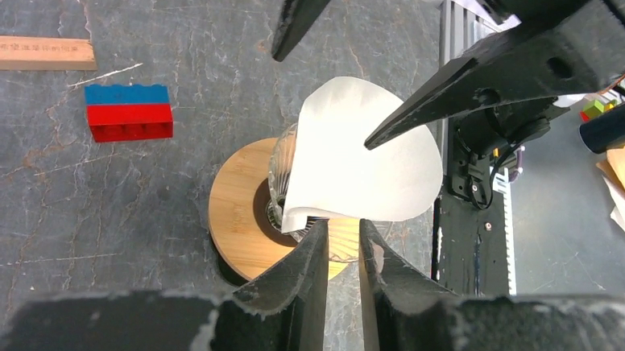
### L/R offset to the small wooden block located at (x=29, y=54) from the tips in cm?
I need to move sideways to line up with the small wooden block located at (x=29, y=54), and the move is 27.1 centimetres to the left.

### Tell me how far into the scene the small wooden block located at (x=29, y=54) sits, measured from the camera. (Unit: cm)
In this image, the depth of the small wooden block located at (x=29, y=54) is roughly 29.9 centimetres.

